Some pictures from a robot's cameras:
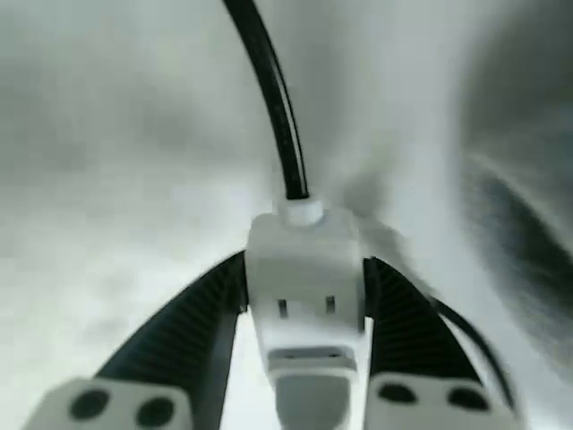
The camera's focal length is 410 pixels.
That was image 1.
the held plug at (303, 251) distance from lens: 0.110 m.
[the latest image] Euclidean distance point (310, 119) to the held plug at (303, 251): 0.089 m.
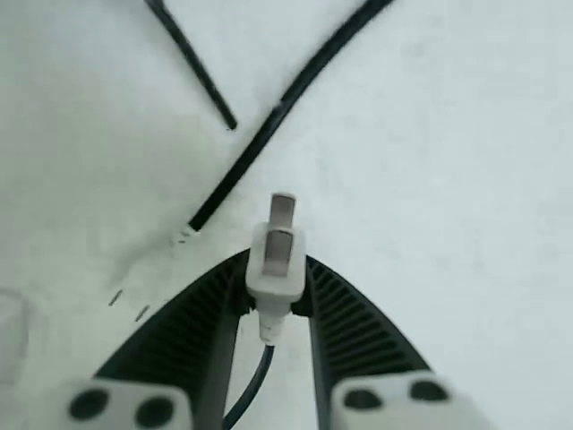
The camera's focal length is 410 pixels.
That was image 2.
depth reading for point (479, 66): 0.136 m.
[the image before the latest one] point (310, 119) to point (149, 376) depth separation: 0.100 m.
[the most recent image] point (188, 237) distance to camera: 0.171 m.
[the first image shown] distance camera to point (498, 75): 0.219 m.
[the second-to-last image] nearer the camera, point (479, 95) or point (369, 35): Point (369, 35).
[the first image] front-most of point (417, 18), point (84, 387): Point (84, 387).
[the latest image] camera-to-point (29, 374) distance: 0.212 m.
